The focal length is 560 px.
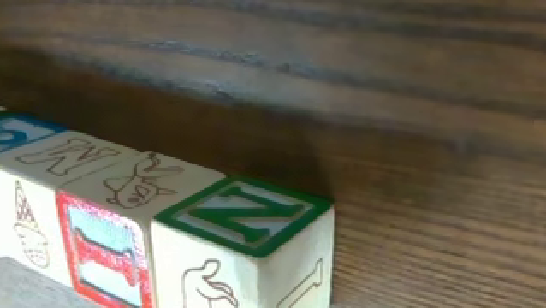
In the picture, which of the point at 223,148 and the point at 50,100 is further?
the point at 50,100

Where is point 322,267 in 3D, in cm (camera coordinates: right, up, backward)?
(1.2, -2.7, -12.8)

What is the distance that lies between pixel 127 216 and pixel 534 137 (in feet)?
0.28

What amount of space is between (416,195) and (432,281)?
0.02 meters

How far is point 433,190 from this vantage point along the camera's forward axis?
112 mm

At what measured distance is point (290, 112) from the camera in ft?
0.41

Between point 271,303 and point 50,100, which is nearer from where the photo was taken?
point 271,303

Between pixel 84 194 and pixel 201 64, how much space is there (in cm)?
4.1

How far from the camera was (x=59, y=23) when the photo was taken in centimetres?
16.3

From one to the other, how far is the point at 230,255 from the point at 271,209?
1.8 cm

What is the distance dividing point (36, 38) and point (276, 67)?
0.280 ft

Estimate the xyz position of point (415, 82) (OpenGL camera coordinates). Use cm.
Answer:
(2.8, 1.4, -10.7)

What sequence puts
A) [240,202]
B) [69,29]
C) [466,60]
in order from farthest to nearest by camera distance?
[69,29] > [240,202] > [466,60]

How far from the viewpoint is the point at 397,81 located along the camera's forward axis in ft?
0.36

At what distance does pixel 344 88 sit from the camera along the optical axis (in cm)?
11.7

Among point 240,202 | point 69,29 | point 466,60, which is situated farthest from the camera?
point 69,29

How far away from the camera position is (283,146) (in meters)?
0.13

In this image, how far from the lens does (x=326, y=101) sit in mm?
120

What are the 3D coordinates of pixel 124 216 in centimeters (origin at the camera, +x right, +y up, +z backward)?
(-3.2, -1.4, -12.3)

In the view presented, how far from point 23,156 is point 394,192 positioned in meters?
0.10

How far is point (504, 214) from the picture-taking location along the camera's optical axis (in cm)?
10.5

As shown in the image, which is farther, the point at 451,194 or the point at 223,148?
the point at 223,148

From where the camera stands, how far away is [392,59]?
0.11m
